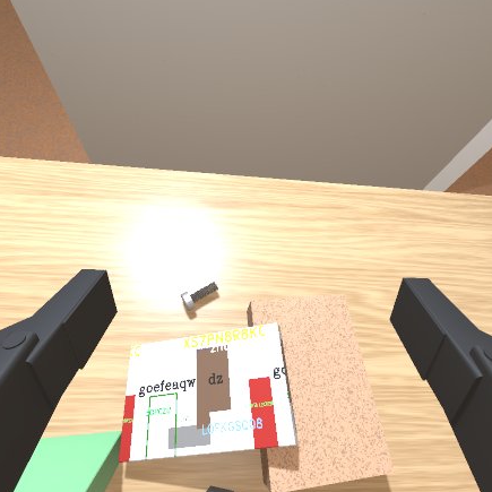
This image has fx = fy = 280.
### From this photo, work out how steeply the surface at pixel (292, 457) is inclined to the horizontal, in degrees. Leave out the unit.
0

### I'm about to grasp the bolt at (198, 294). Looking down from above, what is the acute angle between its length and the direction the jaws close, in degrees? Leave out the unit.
35

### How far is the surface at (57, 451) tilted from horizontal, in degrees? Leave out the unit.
70

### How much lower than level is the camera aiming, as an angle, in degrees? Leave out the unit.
61

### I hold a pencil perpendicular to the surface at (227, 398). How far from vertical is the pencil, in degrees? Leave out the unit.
20

